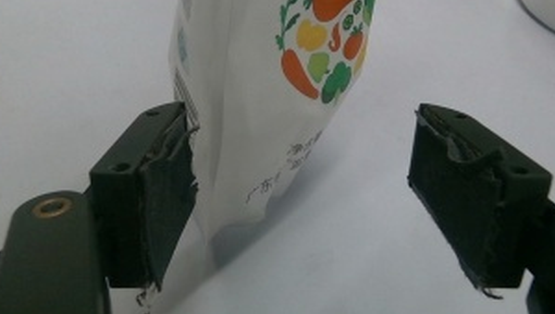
<question>Tell me how far into the scene the pouch at 272,60 sits, measured from the camera. In cm, please. Just the number.</question>
<answer>9.9</answer>
<question>Of the point at 93,69 and the point at 217,0, which one is farther from the camera?</question>
<answer>point at 93,69</answer>
<question>How much farther off is the point at 457,69 than the point at 474,152, in cm? Just the number.</question>
<answer>14.4</answer>
<question>Check whether the point at 258,281 lies at a greater depth than the point at 67,71. Reply YES or NO.</question>
<answer>NO</answer>
<question>how far away is the point at 49,78 from the camera in this shot
In cm, please. Just the number.</question>
<answer>16.5</answer>
